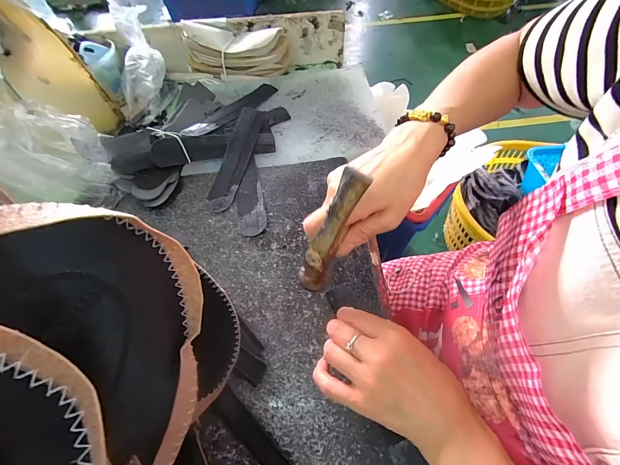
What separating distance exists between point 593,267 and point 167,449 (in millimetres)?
272

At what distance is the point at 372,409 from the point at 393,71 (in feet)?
5.986

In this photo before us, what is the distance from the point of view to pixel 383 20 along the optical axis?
2010 millimetres

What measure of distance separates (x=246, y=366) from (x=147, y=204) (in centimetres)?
23.6

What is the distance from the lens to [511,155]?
1.039 metres

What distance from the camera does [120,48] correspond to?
0.515m

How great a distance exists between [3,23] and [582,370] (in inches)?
24.47

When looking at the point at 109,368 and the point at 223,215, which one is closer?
the point at 109,368

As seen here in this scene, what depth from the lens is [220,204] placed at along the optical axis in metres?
0.377

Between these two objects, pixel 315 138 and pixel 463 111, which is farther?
pixel 315 138

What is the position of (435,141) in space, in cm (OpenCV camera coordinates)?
(10.9, -7.9, 25.8)

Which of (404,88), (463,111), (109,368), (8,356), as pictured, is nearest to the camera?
(8,356)

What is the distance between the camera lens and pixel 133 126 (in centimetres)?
48.9

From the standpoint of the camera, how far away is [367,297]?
31.2cm

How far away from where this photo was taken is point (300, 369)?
0.927 ft

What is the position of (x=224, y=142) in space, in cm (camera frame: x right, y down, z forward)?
(-11.9, -12.5, 41.4)

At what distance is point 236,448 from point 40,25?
0.527 m

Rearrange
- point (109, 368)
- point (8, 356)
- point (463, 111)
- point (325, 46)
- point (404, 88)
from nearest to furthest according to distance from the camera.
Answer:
1. point (8, 356)
2. point (109, 368)
3. point (463, 111)
4. point (325, 46)
5. point (404, 88)

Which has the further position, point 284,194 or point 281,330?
point 284,194

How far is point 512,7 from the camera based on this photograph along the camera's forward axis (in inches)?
77.53

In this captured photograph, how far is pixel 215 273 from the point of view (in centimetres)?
33.5

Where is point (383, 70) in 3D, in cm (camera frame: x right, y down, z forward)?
(41.2, -90.6, 166.4)

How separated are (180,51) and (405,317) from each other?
0.573m
